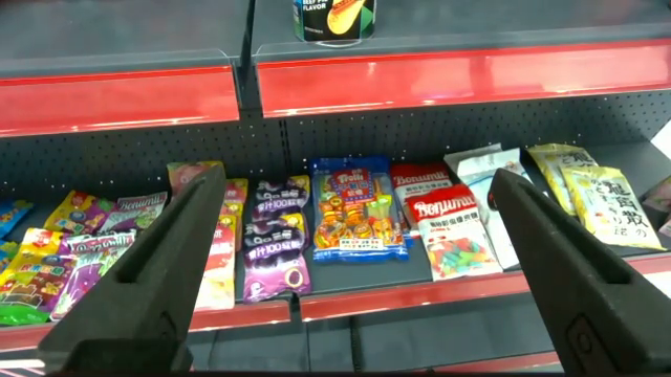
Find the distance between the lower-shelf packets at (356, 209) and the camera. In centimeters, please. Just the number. 64.4
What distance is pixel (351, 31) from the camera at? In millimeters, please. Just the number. 256
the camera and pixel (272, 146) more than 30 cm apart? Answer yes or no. Yes
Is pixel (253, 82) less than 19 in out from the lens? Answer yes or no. Yes
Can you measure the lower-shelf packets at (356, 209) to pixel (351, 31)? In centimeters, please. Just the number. 41.7
